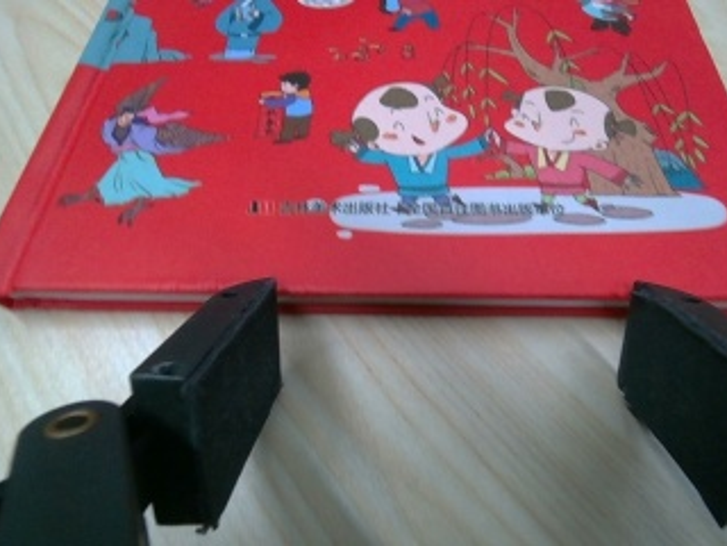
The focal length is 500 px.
Input: Q: distance between the surface at column 662, row 503 and the surface at column 232, row 310 in cm?
Output: Best guess: 8.4 centimetres.
Input: distance from camera to the surface at column 148, row 133 in cm?
Output: Around 11.5 centimetres.
Input: What's the camera's distance to the surface at column 664, row 130 in cm?
Output: Around 10.5 centimetres.
Input: At what distance from the camera does the surface at column 173, row 119 appear in cm?
Output: Roughly 11.7 centimetres.
Input: How far is the surface at column 662, row 503 from me, looking through this camera in cm?
Output: 8.7 centimetres or so.
Input: Compute the norm of the vector from the surface at column 439, row 433 to the surface at column 646, row 240. [cm]
Output: My estimate is 5.5 centimetres.
Input: How far would I have to move to get from the surface at column 148, row 133 to the surface at column 664, row 130 in a straight line in cm?
Output: Around 11.6 centimetres, point to point.
